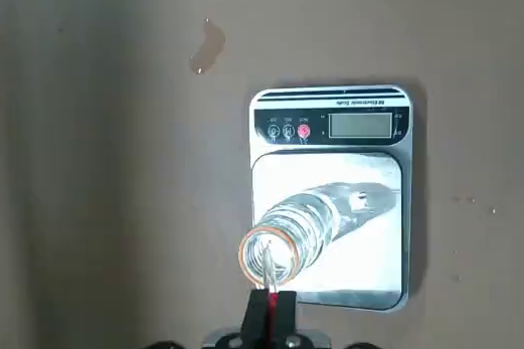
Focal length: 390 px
Which is closest to the pincers, the small bottle or the balance? Answer: Measured against the small bottle and the balance, the gripper tips sit closer to the small bottle.
